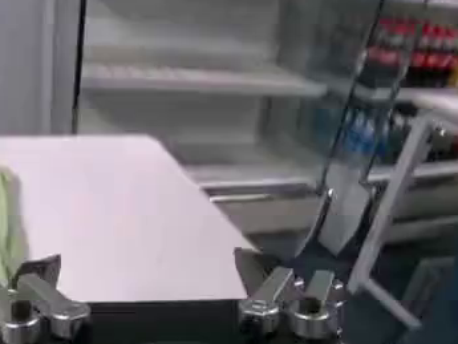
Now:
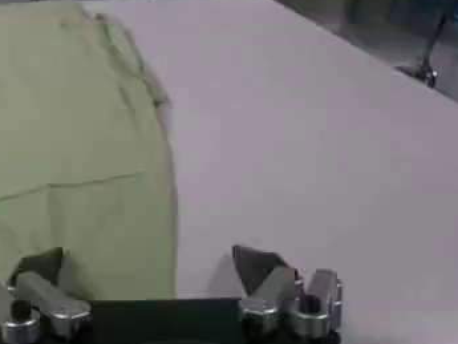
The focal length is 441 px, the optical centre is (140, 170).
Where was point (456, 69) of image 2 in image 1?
[348, 187]
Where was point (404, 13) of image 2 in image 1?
[306, 135]
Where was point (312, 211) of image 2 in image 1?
out of view
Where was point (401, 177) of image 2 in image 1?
out of view
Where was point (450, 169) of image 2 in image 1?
out of view
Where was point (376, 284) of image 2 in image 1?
out of view
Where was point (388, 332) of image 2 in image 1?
out of view
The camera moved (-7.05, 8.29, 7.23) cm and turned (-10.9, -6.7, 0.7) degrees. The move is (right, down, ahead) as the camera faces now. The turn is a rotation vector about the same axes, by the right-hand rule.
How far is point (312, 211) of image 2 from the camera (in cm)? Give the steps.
In image 1: out of view, so can't triangulate
Estimated depth ≈ 22.1 cm
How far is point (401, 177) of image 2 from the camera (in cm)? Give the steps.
In image 1: out of view, so can't triangulate
Estimated depth ≈ 24.5 cm
